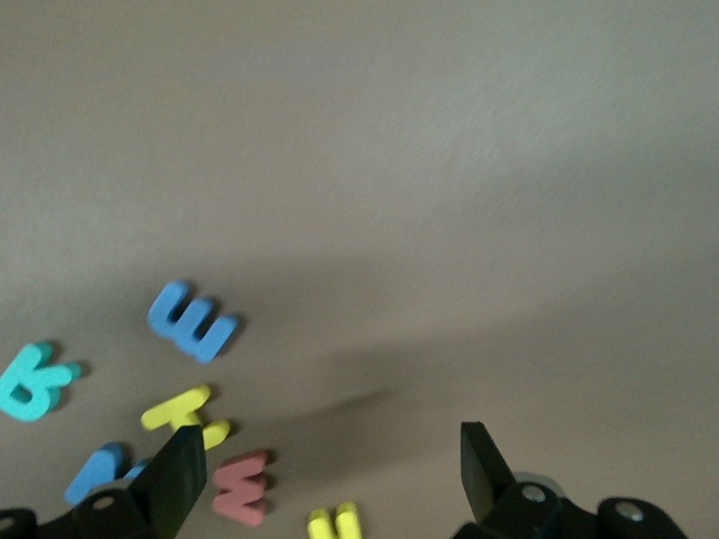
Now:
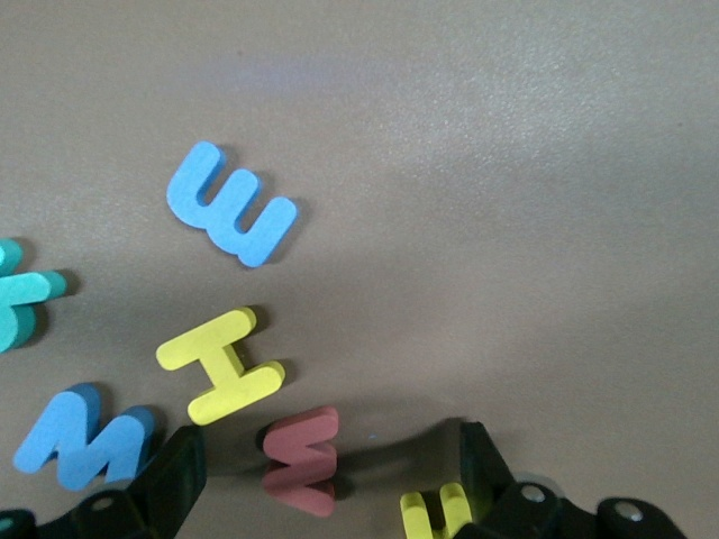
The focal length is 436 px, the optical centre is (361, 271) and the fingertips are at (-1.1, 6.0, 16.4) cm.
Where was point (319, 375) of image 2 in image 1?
[253, 430]
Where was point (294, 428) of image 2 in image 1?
[235, 466]
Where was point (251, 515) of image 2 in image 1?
[205, 525]
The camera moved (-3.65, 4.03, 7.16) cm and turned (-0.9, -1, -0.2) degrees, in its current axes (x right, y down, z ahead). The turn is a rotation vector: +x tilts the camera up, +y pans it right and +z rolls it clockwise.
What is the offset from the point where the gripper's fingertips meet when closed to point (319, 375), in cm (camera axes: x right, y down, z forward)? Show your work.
Match in image 1: (253, 430)
Lens distortion: small
Without the rotation = (253, 430) rotated by (0.9, 1, 0.2) degrees = (261, 421)
Parallax in x = 261 - 319 = -58 px
Pixels from centre = 261 - 361 = -100 px
Depth = (focal length * move right - pixels from centre * move ahead) / parallax = (436 * (-3.65) - (-100) * 7.16) / (-58) = (-1591.4 - (-716)) / (-58) = -875.4 / (-58) = 15.1 cm
Right of the camera = (x - centre x) * depth / focal length = (319 - 361) * 15.1 / 436 = -1.5 cm
Down from the camera = (y - centre y) * depth / focal length = (375 - 271) * 15.1 / 436 = 3.6 cm
Offset = (right, down, depth) - fingertips = (-1.5, 3.6, 15.1) - (-1.1, 6.0, 16.4) = (-0.4, -2.4, -1.3) cm
Between the fingers? no
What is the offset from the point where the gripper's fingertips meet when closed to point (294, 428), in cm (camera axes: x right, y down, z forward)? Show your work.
Match in image 1: (235, 466)
Lens distortion: small
Without the rotation = (235, 466) rotated by (0.9, 1, 0.2) degrees = (243, 456)
Parallax in x = 243 - 294 = -51 px
Pixels from centre = 243 - 361 = -118 px
Depth = (focal length * move right - pixels from centre * move ahead) / parallax = (436 * (-3.65) - (-118) * 7.16) / (-51) = (-1591.4 - (-844.88)) / (-51) = -746.52 / (-51) = 14.6 cm
Right of the camera = (x - centre x) * depth / focal length = (294 - 361) * 14.6 / 436 = -2.2 cm
Down from the camera = (y - centre y) * depth / focal length = (428 - 271) * 14.6 / 436 = 5.3 cm
Offset = (right, down, depth) - fingertips = (-2.2, 5.3, 14.6) - (-1.1, 6.0, 16.4) = (-1.1, -0.7, -1.8) cm
Between the fingers? yes
